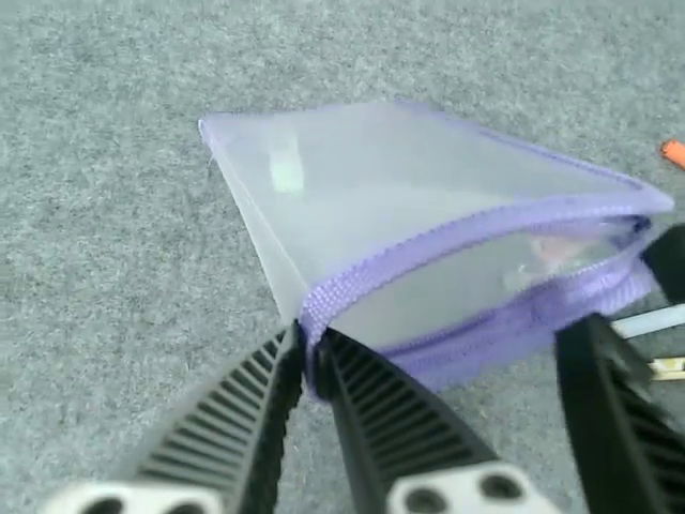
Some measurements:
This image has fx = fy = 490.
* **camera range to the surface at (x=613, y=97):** 29.3 centimeters
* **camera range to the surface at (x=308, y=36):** 27.5 centimeters
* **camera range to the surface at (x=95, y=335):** 25.3 centimeters
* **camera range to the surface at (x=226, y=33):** 26.6 centimeters
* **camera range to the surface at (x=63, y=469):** 24.4 centimeters
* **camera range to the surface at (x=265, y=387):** 10.6 centimeters
